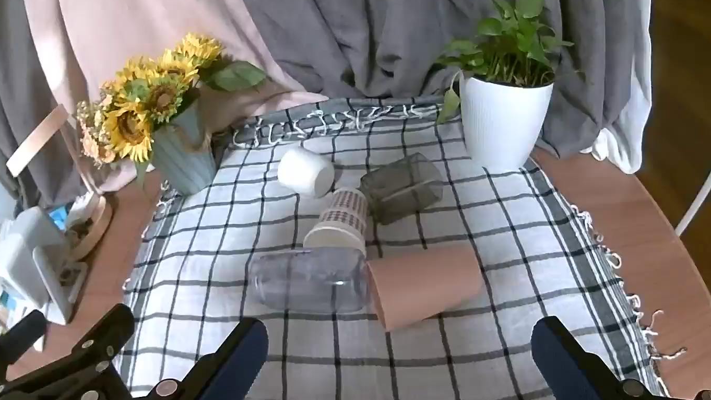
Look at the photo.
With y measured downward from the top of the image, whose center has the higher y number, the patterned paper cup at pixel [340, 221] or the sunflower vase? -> the patterned paper cup
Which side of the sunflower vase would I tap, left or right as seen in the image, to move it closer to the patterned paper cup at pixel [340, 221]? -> left
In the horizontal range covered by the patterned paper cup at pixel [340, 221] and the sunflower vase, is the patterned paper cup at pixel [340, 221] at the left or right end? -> right
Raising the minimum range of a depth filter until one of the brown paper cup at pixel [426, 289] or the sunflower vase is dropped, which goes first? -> the brown paper cup
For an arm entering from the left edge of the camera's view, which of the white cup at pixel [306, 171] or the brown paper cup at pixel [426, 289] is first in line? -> the white cup
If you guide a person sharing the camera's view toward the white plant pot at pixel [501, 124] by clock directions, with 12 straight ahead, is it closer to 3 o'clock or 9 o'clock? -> 3 o'clock
